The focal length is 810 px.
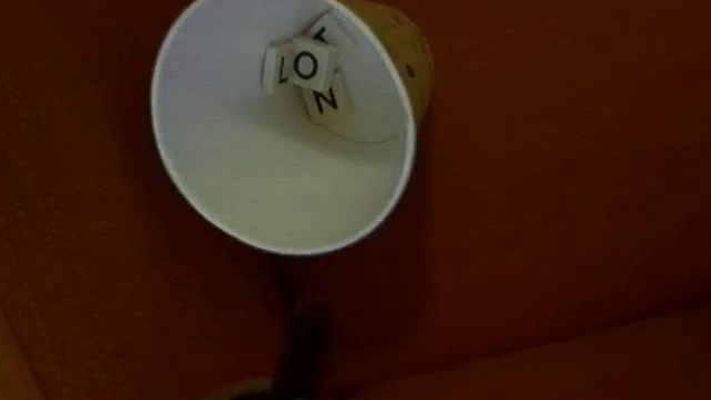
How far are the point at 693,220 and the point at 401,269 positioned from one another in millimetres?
139

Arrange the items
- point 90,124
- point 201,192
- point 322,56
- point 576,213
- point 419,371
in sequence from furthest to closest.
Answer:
point 419,371, point 576,213, point 322,56, point 201,192, point 90,124

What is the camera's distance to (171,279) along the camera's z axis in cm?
29.1

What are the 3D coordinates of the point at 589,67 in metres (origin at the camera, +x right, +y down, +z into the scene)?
(0.103, -0.058, 0.352)

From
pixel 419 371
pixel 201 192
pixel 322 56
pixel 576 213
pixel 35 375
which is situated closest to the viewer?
pixel 35 375

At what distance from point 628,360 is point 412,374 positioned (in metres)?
0.11

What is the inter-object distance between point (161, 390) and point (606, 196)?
21.6 centimetres

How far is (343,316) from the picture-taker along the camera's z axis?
1.311ft

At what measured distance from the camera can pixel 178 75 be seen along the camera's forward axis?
276 mm

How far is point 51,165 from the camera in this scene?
0.771ft

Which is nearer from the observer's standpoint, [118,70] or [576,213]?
[118,70]

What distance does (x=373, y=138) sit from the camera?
13.88 inches

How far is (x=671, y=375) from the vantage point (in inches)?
13.66

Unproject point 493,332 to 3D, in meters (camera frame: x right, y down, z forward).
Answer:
(0.068, 0.065, 0.394)

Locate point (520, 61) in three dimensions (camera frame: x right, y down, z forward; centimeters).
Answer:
(7.3, -6.1, 35.5)

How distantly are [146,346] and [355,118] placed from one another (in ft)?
0.46

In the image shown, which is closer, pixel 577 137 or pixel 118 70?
pixel 118 70

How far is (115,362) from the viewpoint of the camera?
0.804 ft

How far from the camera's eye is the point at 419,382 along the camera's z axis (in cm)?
39.8

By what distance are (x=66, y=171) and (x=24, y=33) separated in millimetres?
40

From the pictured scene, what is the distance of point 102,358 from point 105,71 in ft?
0.32

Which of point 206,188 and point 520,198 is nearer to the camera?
point 206,188

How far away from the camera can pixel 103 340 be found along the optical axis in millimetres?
241
